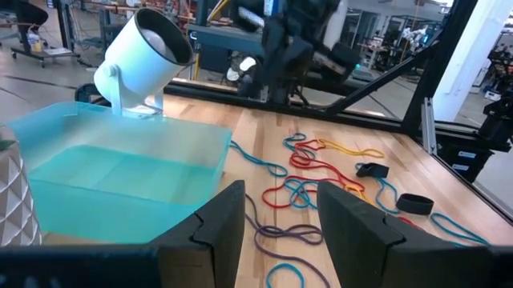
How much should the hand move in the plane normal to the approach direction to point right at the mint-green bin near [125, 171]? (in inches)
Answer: left 8 in, then down 4 in
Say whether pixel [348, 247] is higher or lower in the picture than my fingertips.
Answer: lower
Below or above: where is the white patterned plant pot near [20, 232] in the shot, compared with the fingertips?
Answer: below
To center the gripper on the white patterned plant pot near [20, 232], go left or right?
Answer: left
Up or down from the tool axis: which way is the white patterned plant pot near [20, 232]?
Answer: down
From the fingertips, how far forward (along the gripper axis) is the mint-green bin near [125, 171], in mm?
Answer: 230 mm
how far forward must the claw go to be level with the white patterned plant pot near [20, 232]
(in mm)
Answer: 41 mm
